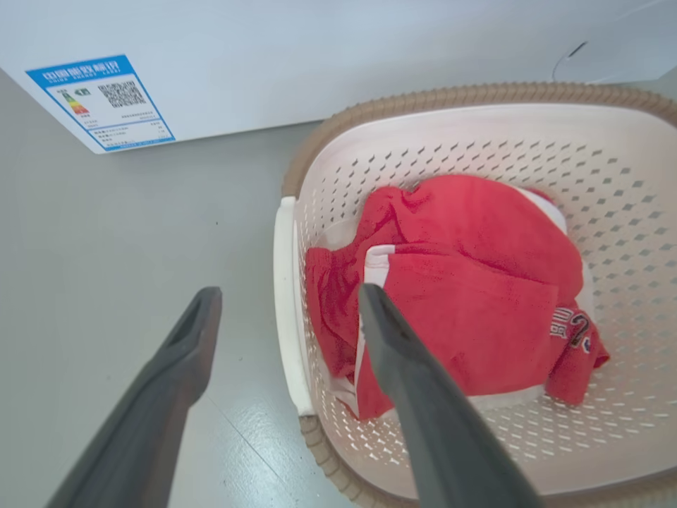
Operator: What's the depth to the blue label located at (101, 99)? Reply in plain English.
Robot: The photo places the blue label located at (101, 99) at a depth of 26.0 centimeters.
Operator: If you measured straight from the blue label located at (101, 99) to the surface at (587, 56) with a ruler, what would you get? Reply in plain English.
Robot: A string stretched from the blue label located at (101, 99) to the surface at (587, 56) would measure 41.9 centimeters.
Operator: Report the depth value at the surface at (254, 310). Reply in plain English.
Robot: The distance between the lens and the surface at (254, 310) is 32.7 centimeters.
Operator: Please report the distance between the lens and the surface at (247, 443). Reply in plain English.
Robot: The camera is separated from the surface at (247, 443) by 29.9 centimeters.
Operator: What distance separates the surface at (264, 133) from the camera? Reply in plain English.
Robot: The surface at (264, 133) sits 36.4 centimeters from the camera.
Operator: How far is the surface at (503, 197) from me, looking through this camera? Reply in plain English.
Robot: The surface at (503, 197) appears at a camera distance of 28.6 centimeters.
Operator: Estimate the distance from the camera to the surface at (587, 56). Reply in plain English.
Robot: From the viewpoint of this photo, the surface at (587, 56) is 32.7 centimeters away.
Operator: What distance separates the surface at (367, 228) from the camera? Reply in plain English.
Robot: The scene depth at the surface at (367, 228) is 27.9 centimeters.
